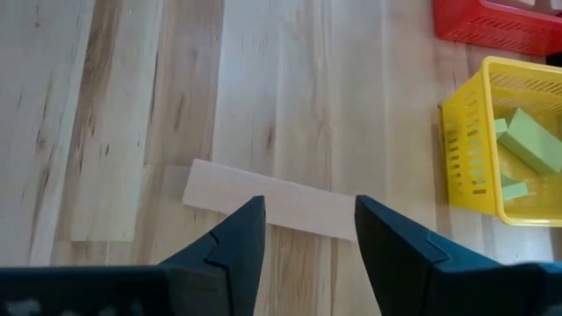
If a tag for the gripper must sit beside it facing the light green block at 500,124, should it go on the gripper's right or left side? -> Right
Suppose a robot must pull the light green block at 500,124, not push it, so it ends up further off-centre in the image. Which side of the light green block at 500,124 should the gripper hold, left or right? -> Right
